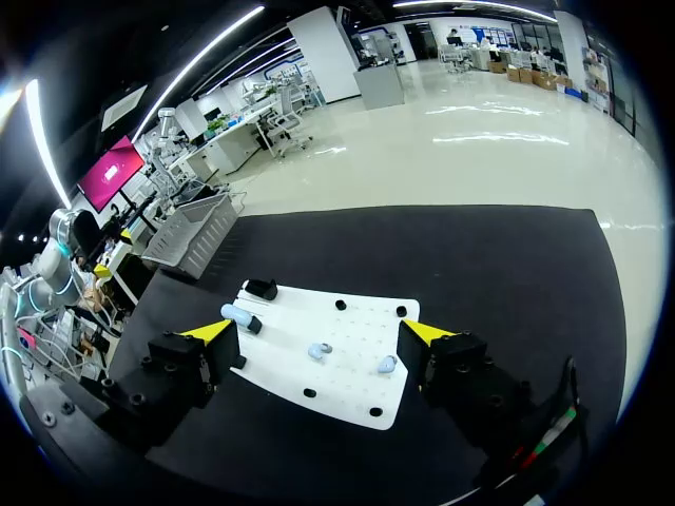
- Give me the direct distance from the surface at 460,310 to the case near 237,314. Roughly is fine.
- 0.29 m
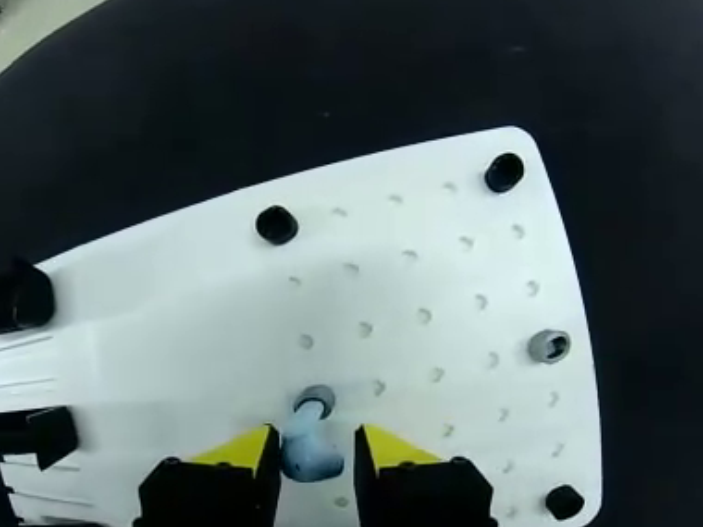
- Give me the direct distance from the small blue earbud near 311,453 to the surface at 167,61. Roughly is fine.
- 0.18 m
